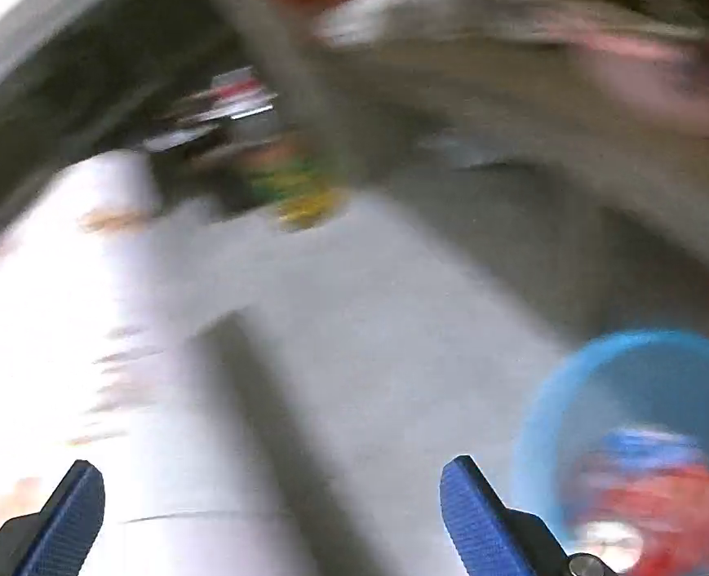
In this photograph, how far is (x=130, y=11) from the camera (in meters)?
1.080

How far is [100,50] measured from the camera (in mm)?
1107

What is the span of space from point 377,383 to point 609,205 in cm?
42.5

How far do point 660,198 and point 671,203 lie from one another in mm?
12

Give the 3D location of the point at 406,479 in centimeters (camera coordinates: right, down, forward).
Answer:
(7.4, 24.8, 62.4)

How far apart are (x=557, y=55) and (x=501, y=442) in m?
0.475

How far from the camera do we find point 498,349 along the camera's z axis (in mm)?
709

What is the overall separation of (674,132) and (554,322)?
15.47 inches

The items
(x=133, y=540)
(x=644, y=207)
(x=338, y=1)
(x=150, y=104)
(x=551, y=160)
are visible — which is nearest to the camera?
(x=133, y=540)

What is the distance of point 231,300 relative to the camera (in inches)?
39.76

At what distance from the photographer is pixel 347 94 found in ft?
3.170

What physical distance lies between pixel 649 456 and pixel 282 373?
0.583m

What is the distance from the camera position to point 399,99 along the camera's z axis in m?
0.689

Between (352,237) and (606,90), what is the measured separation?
640 mm

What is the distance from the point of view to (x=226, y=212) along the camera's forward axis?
4.130 feet

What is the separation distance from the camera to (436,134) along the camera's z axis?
1.094 metres

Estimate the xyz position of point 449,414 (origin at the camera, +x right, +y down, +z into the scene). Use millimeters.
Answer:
(134, 170, 670)

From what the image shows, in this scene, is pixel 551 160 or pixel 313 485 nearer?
pixel 551 160

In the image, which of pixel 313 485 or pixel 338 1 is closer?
pixel 313 485

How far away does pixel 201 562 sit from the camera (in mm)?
179

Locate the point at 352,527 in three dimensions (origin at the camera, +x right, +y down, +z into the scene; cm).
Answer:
(0.5, 30.9, 60.0)

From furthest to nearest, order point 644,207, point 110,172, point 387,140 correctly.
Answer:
point 387,140 → point 110,172 → point 644,207
